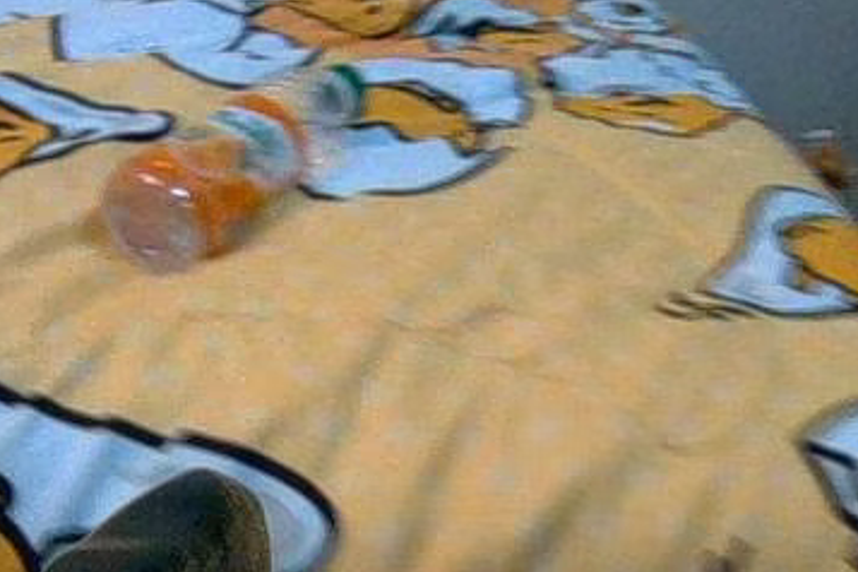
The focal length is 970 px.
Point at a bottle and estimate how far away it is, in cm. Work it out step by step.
Position in the image: (181, 203)
Edge pixels: (212, 116), (264, 205)
Apparent size = sqrt((264 - 212)^2 + (205 - 116)^2) = 103 px
Real size ≈ 4.9 cm
Distance from the camera = focal length * real size / apparent size = 970 * 4.9 / 103 = 46.1 cm
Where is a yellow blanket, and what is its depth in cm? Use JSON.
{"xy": [580, 407], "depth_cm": 38.9}
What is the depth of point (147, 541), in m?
0.080
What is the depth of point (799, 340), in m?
0.450
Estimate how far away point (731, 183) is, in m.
0.585
